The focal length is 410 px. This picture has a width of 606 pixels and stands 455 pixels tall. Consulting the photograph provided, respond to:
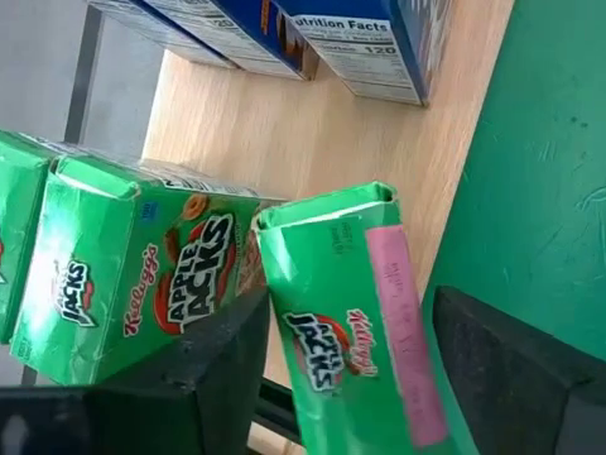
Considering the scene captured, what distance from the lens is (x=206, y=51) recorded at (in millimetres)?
218

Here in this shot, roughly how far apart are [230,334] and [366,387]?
41 mm

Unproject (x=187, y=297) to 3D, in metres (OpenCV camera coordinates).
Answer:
(-0.047, 0.028, 0.167)

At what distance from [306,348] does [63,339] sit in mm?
82

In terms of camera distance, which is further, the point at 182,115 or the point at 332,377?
the point at 182,115

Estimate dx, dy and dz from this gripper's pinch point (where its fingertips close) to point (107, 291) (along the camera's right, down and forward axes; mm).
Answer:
(-75, 0, 21)

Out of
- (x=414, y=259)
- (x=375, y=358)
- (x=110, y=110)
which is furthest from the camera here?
(x=110, y=110)

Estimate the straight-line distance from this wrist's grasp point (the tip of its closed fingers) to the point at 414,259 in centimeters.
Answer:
11.3

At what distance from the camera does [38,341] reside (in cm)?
13.3

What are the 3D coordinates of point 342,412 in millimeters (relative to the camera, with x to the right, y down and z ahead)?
(10, 46, 100)

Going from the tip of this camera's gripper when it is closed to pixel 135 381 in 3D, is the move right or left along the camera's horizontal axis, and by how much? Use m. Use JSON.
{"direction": "left", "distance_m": 0.038}

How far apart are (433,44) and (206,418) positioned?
166 mm

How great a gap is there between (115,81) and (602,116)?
4.804 feet

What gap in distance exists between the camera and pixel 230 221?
0.176 m

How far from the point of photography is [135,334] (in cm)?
14.6

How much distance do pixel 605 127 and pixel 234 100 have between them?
0.689 ft

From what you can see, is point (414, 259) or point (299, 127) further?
point (299, 127)

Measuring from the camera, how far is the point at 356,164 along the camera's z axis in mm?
222

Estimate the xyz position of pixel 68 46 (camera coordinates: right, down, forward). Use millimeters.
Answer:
(-816, -632, 1443)

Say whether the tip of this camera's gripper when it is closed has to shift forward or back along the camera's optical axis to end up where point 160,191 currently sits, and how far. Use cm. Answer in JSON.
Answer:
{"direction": "forward", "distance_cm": 2.6}

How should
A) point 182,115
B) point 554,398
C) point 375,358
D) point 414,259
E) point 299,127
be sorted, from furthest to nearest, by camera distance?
point 182,115 > point 299,127 > point 414,259 > point 375,358 > point 554,398

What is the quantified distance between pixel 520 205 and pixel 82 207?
22.1cm

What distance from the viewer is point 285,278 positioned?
10.3cm

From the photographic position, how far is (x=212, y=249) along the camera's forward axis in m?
0.171

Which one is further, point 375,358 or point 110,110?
point 110,110

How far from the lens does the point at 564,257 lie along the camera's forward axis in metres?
0.225

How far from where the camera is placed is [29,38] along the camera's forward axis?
151.0cm
